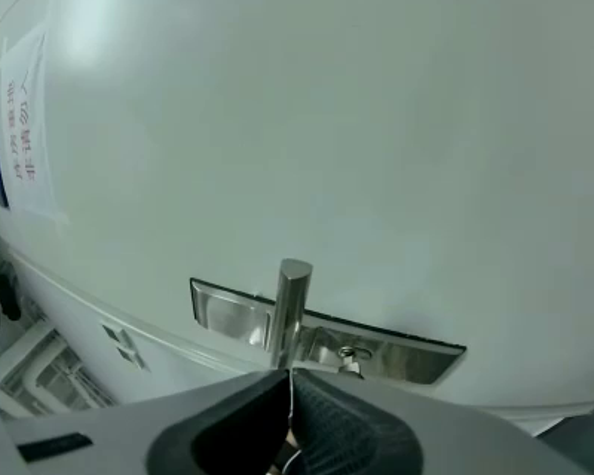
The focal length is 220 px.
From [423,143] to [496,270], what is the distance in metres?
0.174

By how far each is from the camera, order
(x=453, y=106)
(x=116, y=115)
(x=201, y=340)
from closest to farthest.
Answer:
(x=453, y=106), (x=116, y=115), (x=201, y=340)

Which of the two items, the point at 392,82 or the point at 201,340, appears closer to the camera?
the point at 392,82

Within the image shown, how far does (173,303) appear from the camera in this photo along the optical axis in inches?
13.91

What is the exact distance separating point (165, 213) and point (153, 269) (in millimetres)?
114

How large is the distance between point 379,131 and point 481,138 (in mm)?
103

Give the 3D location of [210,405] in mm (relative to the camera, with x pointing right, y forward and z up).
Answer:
(-29, 60, -56)

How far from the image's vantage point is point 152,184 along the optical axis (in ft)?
0.891

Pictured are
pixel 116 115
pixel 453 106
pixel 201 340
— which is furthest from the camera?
pixel 201 340

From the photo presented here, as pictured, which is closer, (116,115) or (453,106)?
(453,106)

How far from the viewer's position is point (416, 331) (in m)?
0.268

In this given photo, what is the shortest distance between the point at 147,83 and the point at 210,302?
313 mm

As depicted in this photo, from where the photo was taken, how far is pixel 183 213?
0.910 feet

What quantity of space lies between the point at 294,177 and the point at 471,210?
0.619 ft

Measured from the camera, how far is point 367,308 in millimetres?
270

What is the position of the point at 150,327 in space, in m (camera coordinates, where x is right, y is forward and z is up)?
(-0.325, 0.417, -0.193)

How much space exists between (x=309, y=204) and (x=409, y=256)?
124mm

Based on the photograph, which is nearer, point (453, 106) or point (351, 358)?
point (453, 106)

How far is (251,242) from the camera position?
271 mm

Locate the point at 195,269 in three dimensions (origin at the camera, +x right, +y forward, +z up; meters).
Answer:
(-0.149, 0.309, -0.045)

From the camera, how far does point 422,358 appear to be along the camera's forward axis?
0.911ft

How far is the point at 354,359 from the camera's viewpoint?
0.296 meters

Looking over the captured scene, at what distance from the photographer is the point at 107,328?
525mm
